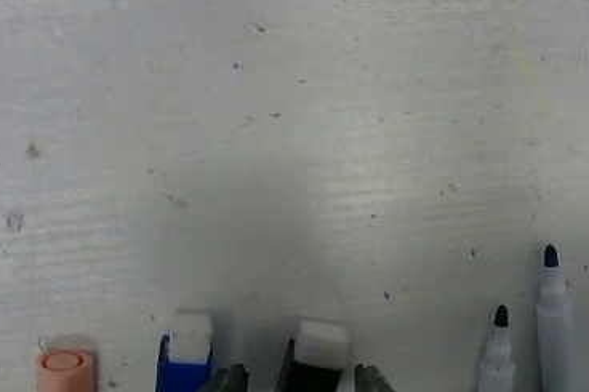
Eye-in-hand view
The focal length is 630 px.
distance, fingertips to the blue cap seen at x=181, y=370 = 1.2 inches
